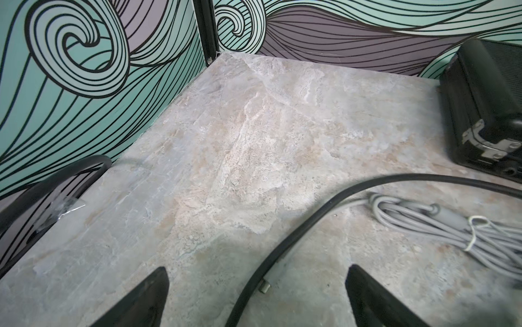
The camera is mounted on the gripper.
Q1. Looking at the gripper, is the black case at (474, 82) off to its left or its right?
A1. right

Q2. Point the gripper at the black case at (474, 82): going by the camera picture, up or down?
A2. up

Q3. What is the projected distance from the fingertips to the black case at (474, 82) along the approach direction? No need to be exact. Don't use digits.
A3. seventeen centimetres

